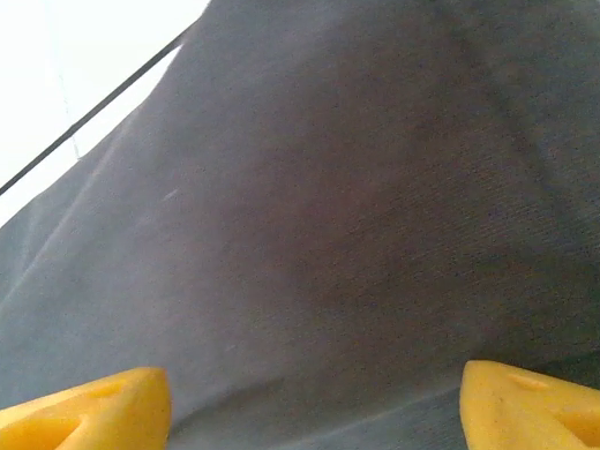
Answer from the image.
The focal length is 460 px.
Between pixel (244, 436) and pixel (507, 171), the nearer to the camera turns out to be pixel (507, 171).
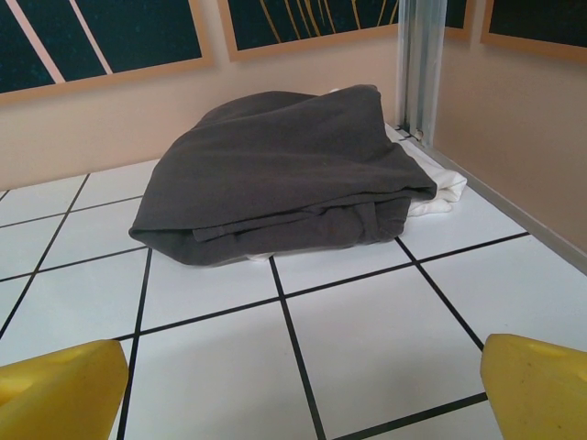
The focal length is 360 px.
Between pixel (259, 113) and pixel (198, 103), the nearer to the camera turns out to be pixel (259, 113).
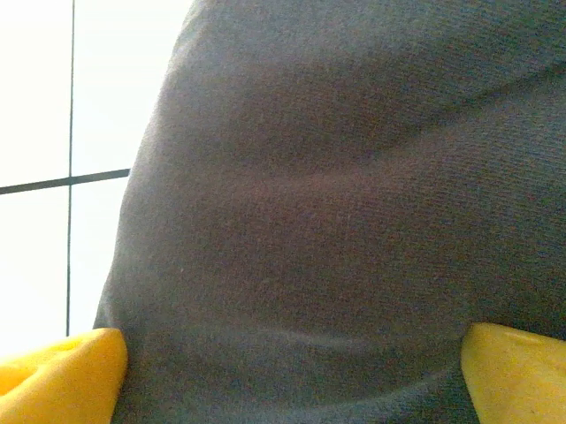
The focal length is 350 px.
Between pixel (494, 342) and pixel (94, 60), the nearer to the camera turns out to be pixel (494, 342).
